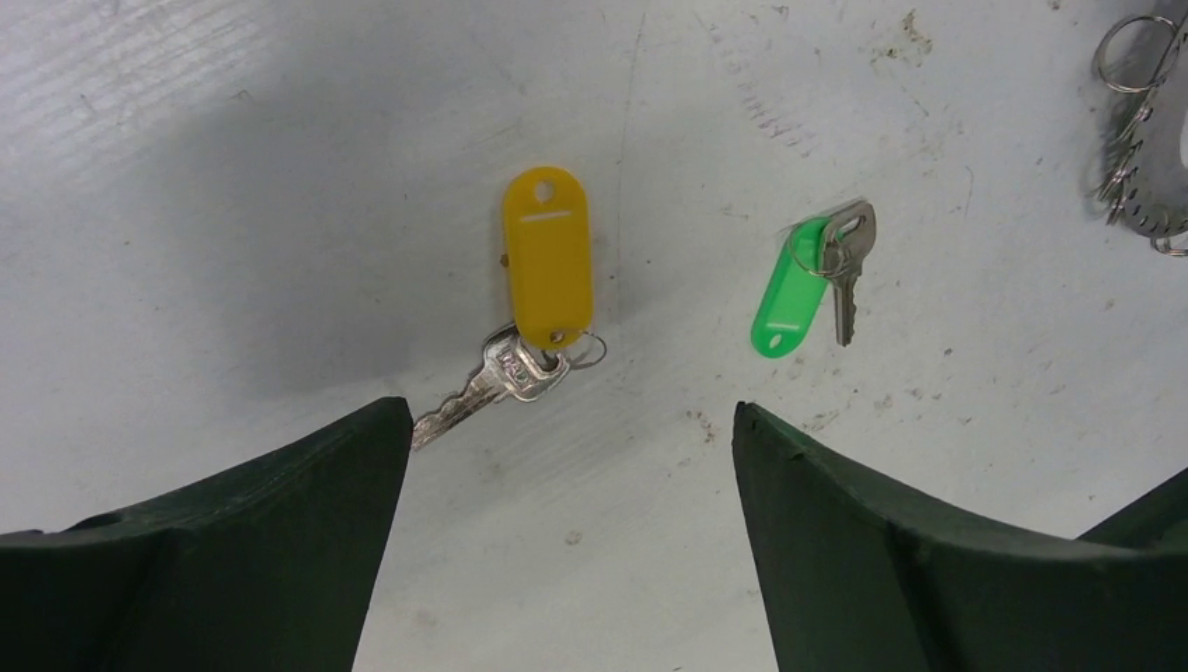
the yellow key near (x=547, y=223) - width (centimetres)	2.2
